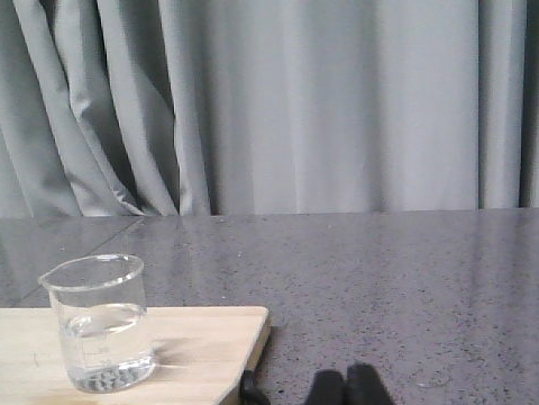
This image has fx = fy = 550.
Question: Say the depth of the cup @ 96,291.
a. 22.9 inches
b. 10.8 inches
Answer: b

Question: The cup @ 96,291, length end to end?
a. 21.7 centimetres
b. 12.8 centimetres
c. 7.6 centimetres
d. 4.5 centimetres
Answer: c

